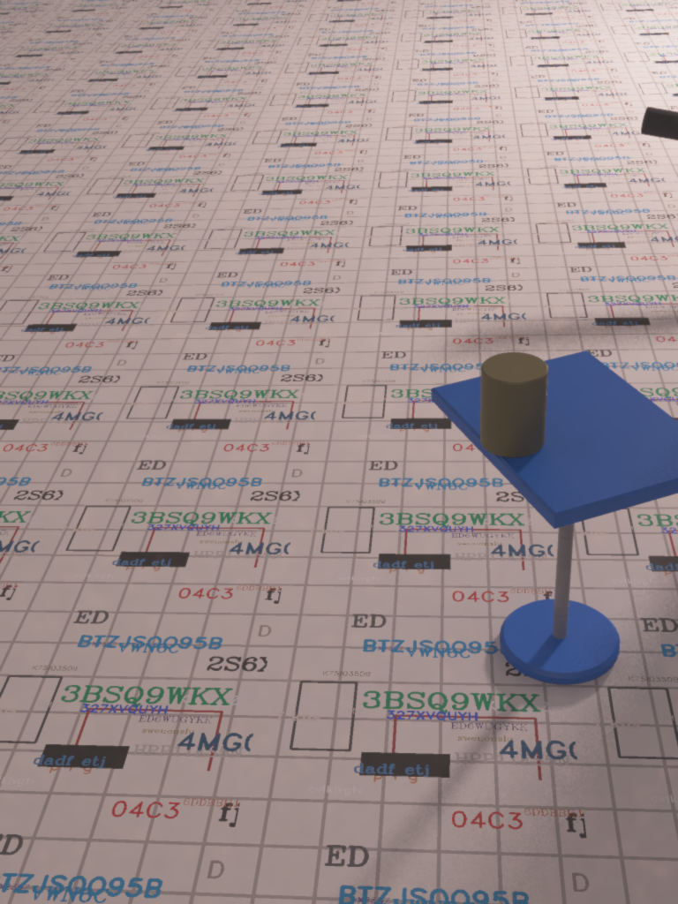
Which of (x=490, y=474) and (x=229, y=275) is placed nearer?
(x=490, y=474)

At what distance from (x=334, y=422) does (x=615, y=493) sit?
0.341 m

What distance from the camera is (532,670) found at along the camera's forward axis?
0.574 metres

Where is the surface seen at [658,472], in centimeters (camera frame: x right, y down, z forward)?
(13.3, 0.9, 49.0)

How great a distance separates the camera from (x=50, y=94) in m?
1.548

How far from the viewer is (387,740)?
1.803 feet

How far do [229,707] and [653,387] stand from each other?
15.81 inches

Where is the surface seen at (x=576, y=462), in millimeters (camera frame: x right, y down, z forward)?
(101, 4, 500)

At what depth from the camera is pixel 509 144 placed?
1274mm

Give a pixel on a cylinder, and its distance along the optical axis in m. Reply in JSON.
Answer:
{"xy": [513, 404], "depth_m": 0.490}

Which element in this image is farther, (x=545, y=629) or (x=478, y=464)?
(x=478, y=464)

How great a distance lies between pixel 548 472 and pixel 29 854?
10.88 inches

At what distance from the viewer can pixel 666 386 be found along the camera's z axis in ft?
2.673

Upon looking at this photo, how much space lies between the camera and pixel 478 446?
0.524 meters

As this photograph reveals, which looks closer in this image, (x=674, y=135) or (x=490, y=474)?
(x=490, y=474)

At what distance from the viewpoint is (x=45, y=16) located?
1966mm

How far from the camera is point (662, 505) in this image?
0.696 meters

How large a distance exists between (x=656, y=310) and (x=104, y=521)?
1.526ft
